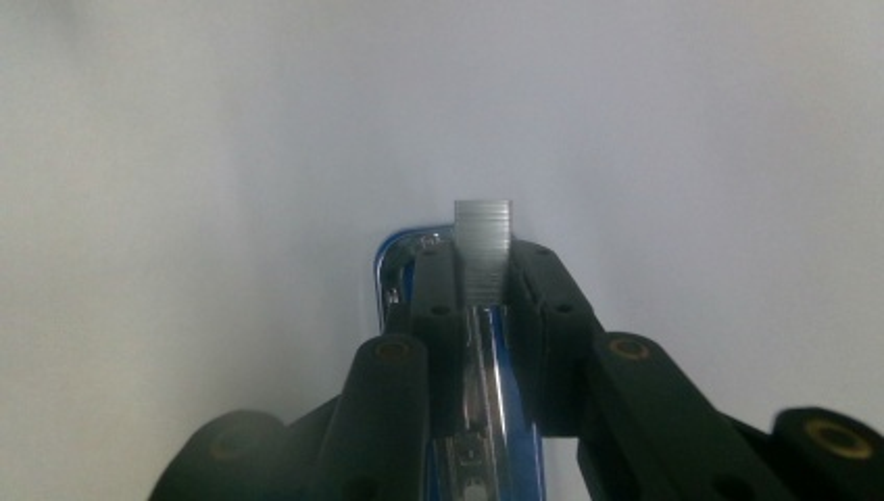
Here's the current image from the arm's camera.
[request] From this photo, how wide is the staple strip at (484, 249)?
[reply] around 0.011 m
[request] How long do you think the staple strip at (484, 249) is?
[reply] around 0.023 m
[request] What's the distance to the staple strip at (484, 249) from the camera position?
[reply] around 0.100 m
